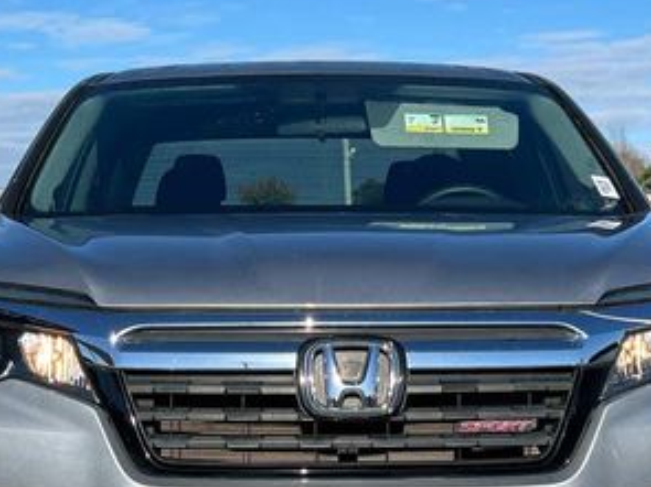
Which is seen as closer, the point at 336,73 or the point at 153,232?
the point at 153,232

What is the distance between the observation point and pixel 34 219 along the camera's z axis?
153 inches

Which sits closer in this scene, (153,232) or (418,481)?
(418,481)

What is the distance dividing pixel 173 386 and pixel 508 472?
0.71 m

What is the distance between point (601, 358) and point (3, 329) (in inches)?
49.7

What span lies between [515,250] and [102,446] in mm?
1040

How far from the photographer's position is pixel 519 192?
14.0 ft

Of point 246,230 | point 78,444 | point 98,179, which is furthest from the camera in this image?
point 98,179

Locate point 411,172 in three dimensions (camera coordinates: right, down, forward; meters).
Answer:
(0.25, -0.21, 4.30)

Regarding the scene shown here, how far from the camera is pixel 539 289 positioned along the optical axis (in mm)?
3099

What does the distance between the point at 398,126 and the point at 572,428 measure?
5.66 ft

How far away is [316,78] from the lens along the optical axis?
15.4 ft

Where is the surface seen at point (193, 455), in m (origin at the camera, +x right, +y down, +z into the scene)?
(-0.27, 0.43, 2.94)

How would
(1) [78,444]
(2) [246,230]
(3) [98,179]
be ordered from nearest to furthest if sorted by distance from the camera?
(1) [78,444]
(2) [246,230]
(3) [98,179]

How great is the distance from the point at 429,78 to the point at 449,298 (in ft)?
6.08

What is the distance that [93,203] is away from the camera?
13.5 ft

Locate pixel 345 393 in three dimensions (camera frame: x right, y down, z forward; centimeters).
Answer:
(4, 31, 295)

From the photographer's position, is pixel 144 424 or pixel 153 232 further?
pixel 153 232

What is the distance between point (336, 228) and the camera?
351cm

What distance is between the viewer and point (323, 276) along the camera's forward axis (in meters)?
3.09

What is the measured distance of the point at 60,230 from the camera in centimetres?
363

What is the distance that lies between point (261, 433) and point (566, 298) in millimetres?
712

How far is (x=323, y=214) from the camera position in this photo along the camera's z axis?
3793mm
